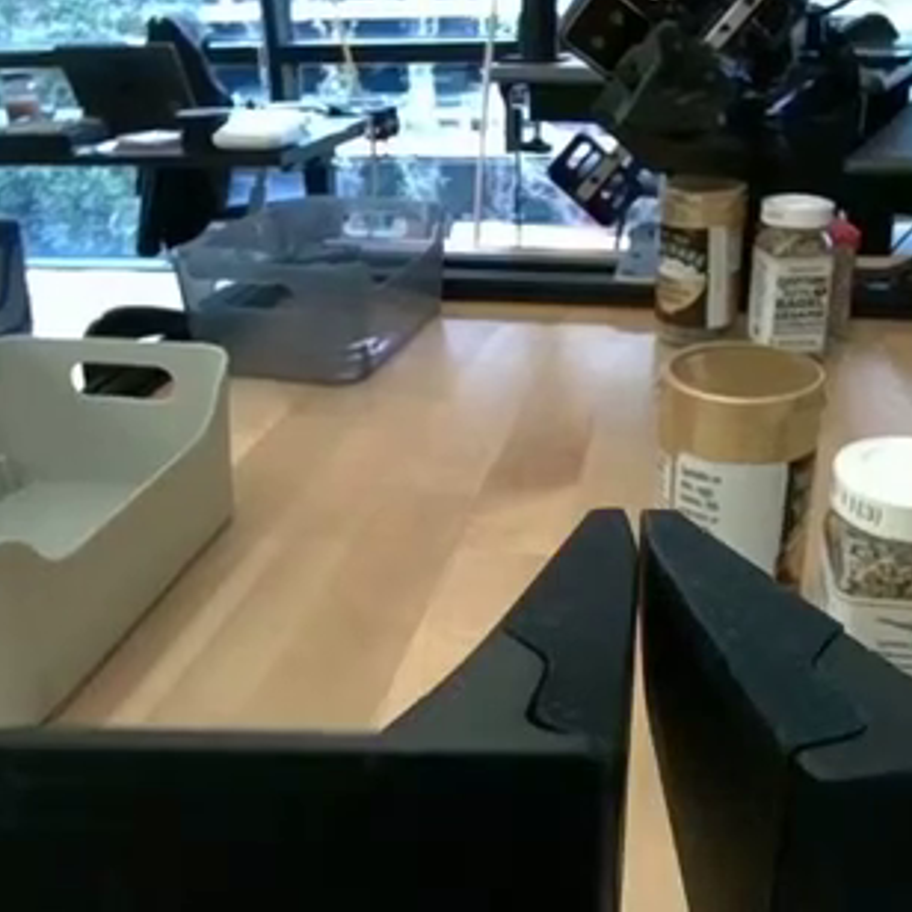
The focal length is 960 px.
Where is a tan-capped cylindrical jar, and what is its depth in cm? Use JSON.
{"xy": [706, 202], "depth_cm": 63.2}
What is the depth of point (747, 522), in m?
0.339
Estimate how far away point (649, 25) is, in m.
0.579
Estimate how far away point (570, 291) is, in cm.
76.7
